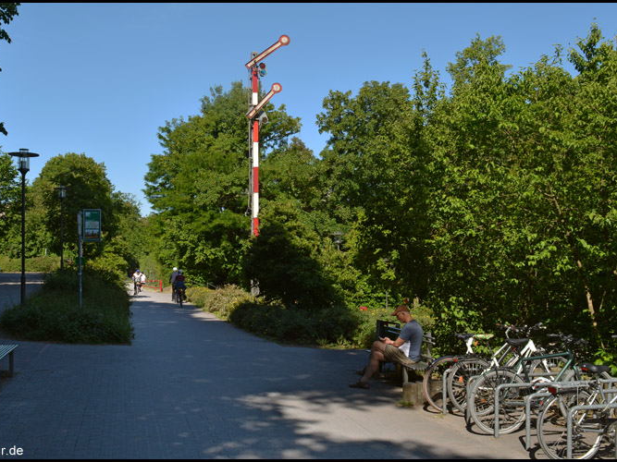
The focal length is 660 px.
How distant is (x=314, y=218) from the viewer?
135ft

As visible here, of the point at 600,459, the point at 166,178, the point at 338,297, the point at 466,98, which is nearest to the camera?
the point at 600,459

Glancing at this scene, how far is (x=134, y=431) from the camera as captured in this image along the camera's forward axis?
6732 millimetres

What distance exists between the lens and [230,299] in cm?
2681

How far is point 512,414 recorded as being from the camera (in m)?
7.35

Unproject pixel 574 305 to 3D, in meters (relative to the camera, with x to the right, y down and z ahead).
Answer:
(3.55, 1.00, 9.14)

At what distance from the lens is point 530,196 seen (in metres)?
7.88

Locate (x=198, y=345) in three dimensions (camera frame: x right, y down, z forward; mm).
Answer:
(-2615, 2712, 15606)

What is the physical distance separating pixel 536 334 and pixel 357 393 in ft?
8.67

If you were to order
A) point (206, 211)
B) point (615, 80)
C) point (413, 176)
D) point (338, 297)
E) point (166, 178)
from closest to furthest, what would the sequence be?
point (615, 80) < point (413, 176) < point (338, 297) < point (206, 211) < point (166, 178)

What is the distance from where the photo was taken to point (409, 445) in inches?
256

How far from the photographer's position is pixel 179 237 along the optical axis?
40454 mm

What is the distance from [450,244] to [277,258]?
41.8ft

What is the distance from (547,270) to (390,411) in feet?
8.81

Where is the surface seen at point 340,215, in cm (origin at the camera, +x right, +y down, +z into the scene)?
(200, -95, 4164)

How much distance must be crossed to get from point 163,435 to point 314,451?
157 cm

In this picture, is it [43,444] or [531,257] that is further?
[531,257]

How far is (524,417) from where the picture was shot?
23.5 feet

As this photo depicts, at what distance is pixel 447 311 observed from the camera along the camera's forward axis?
33.4ft

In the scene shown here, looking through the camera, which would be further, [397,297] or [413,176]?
[397,297]

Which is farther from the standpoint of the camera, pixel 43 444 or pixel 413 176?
pixel 413 176

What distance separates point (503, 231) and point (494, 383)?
6.43 ft

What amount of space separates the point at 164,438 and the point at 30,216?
6308 centimetres
